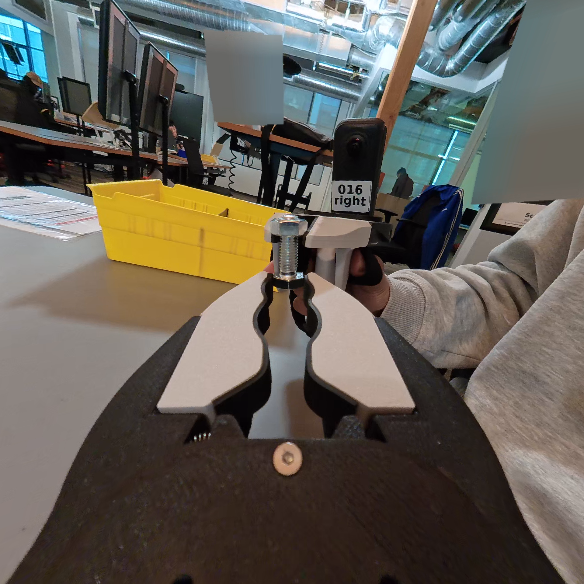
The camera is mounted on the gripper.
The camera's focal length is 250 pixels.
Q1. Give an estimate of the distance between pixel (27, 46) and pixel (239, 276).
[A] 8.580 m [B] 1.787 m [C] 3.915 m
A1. A

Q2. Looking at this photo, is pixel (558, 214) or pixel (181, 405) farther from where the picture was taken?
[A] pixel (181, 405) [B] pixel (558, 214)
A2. B

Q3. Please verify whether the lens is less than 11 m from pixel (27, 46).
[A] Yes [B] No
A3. A

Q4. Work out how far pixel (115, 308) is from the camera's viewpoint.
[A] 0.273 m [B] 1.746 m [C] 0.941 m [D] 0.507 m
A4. A

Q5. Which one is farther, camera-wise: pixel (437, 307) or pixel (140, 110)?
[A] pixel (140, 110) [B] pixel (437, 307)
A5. A

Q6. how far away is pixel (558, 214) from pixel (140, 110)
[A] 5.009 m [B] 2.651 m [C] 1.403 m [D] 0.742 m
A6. C

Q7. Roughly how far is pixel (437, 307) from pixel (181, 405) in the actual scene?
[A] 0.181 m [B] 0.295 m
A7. B

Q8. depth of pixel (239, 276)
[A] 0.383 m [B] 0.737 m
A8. A

